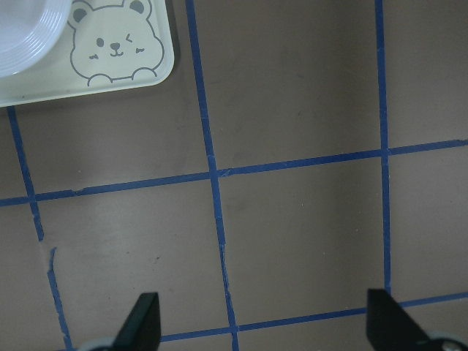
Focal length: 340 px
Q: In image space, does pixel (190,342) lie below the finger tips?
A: yes
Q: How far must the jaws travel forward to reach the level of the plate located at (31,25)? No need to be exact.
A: 26 centimetres
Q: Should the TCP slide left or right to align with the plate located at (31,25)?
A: left
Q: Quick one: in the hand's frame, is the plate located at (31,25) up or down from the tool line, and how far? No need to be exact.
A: 21 centimetres up
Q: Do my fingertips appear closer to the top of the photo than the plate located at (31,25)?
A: no
